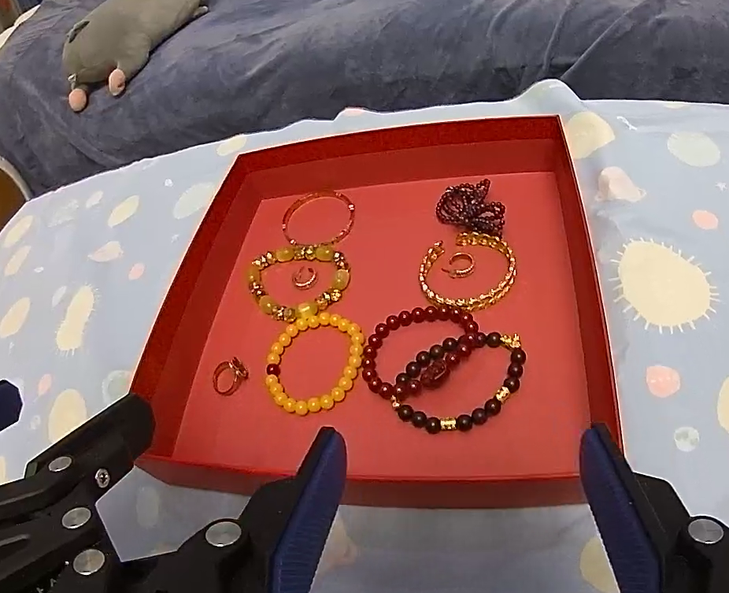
**For this image, is the point at (486, 398) less than 40 centimetres away from the camera? Answer yes or no.**
Yes

**So how far away from us is the point at (691, 262) in this picture?**
25 centimetres

**Which would the camera see as farther away: the point at (346, 587) or the point at (428, 157)?**
The point at (428, 157)

**Let me know the depth of the point at (437, 257).**
31 centimetres

**Is the point at (167, 408) less than 50 centimetres out from the lens? Answer yes or no.**
Yes

**Can you tell if the point at (326, 579) is more than 50 centimetres away from the camera? Answer yes or no.**
No

**dist the point at (167, 408) to the point at (437, 257)?**
19 centimetres

